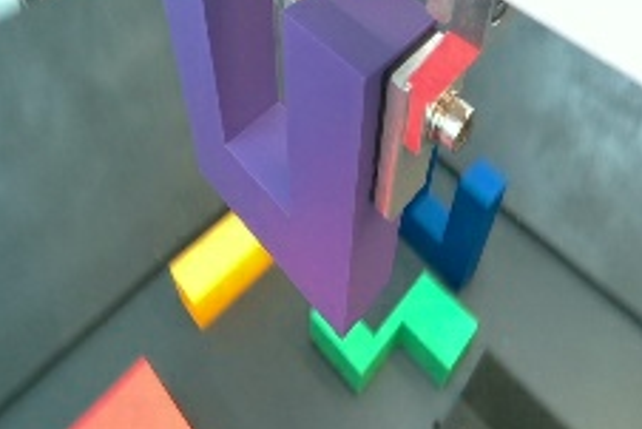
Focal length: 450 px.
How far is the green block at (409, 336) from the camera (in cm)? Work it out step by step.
True size ~ 12.7 cm
Opposite edges: (331, 362), (471, 316)
Apparent size = sqrt((471 - 331)**2 + (362 - 316)**2) = 147 px
Depth = focal length * true size / apparent size = 450 * 12.7 / 147 = 38.9 cm
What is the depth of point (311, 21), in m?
0.12
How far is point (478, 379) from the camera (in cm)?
37.0
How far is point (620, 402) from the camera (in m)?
0.39
